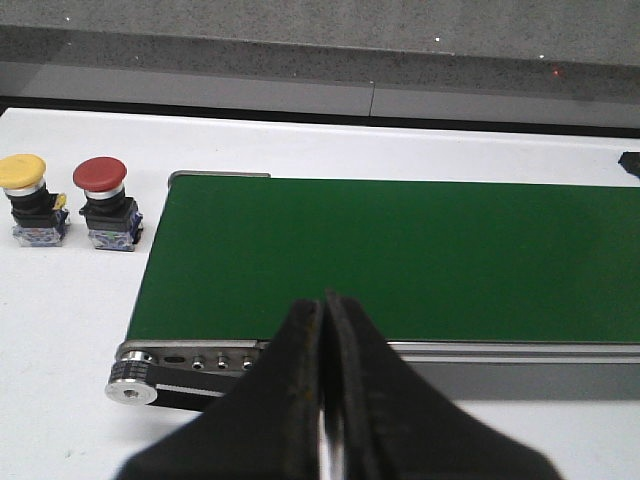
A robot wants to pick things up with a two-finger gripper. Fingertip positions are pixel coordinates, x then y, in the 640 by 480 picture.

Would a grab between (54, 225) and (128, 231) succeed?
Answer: No

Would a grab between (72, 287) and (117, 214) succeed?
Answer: No

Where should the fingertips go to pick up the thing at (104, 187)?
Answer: [[67, 210], [146, 190]]

